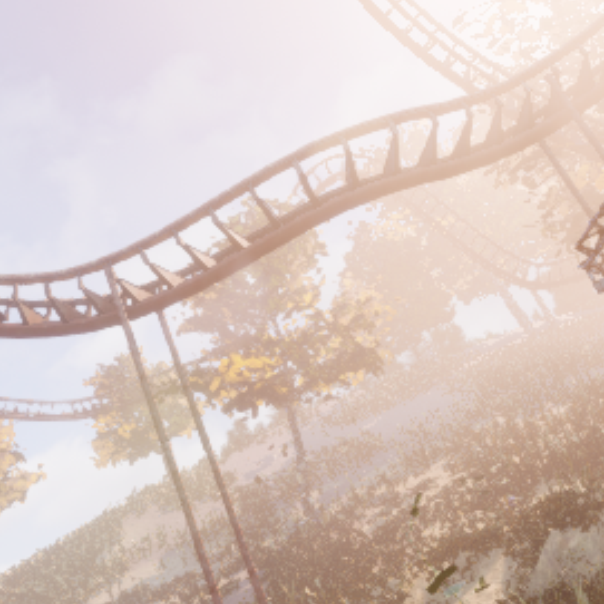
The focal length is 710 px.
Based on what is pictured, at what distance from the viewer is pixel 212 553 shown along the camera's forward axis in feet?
131

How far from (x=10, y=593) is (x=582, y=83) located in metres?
49.1

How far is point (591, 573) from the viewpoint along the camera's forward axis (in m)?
17.1

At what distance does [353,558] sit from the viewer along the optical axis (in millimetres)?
27821

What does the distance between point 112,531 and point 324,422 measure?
2038 cm

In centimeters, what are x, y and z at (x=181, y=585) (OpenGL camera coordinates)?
(-580, -1319, -3608)

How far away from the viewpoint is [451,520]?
89.1 ft

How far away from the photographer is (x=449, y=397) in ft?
182

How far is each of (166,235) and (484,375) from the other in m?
42.4

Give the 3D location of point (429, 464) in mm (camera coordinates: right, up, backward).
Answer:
(6428, -7990, -37898)

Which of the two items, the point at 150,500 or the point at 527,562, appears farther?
the point at 150,500

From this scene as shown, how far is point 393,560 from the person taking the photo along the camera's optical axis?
2517cm

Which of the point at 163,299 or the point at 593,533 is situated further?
the point at 593,533

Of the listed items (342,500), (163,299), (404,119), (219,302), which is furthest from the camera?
(342,500)

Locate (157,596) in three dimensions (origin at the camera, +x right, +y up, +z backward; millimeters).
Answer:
(-6984, -13743, -36205)

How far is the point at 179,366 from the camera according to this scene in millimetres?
16400

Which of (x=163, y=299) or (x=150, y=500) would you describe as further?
(x=150, y=500)

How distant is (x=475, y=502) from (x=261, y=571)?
34.6 feet

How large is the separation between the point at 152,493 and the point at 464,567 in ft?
148

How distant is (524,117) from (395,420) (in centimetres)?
4222

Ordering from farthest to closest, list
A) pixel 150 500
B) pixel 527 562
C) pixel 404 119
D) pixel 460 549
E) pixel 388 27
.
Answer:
pixel 150 500
pixel 388 27
pixel 460 549
pixel 527 562
pixel 404 119

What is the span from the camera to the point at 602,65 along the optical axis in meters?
17.2

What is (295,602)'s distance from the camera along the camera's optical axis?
923 inches
